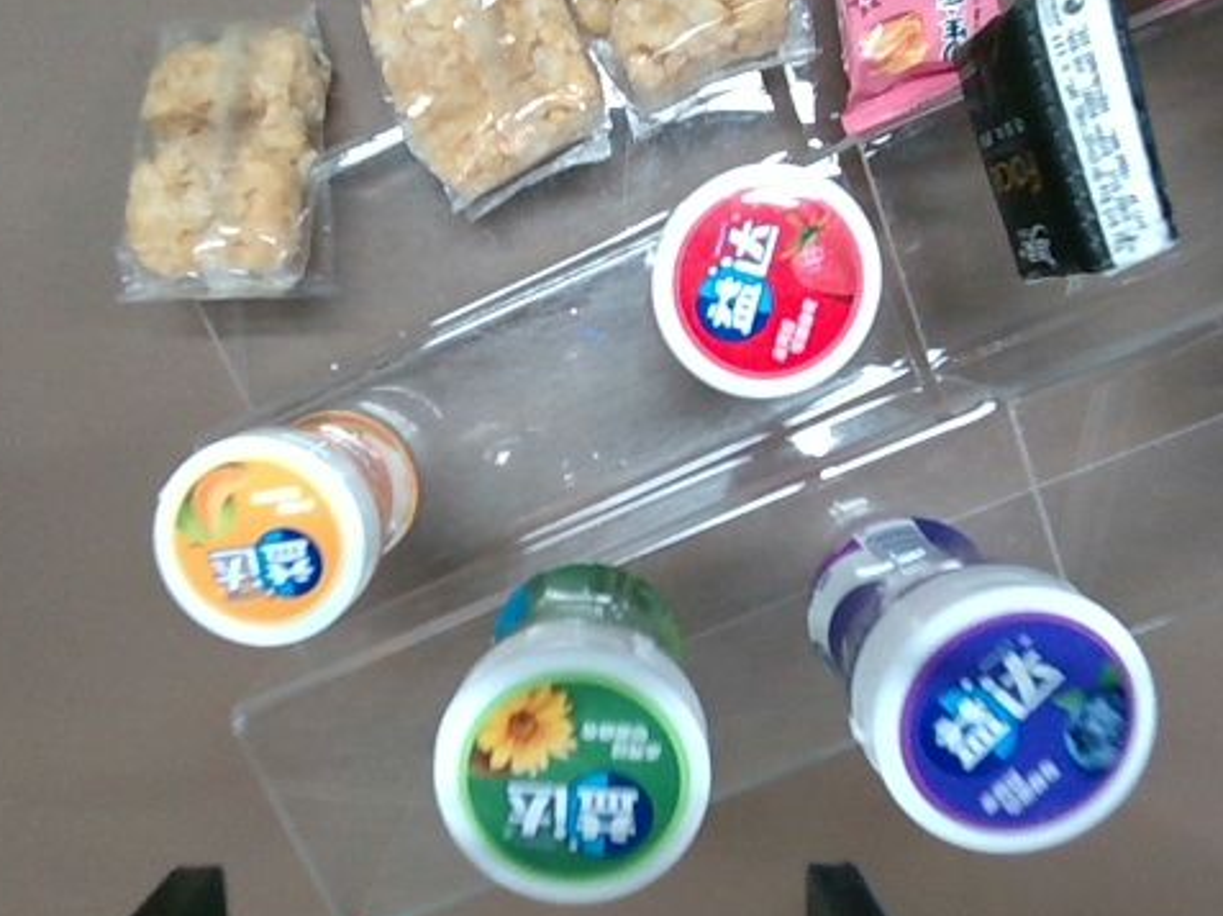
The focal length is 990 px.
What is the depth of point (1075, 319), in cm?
39.6
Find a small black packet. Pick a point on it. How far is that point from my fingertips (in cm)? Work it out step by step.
Where the fingertips would meet: pixel (526, 875), depth ≈ 15.5 cm
Small black packet: pixel (1052, 83), depth ≈ 24.9 cm
Ahead = object depth - fingertip depth = 24.9 - 15.5 = 9.4 cm
Right of the fingertips ≈ 12.8 cm
Down from the fingertips ≈ -16.8 cm
Distance = √(ahead² + right² + down²) = √(9.4² + 12.8² + (-16.8)²) = 23.1 cm
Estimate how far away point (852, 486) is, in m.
0.273
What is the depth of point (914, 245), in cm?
39.2
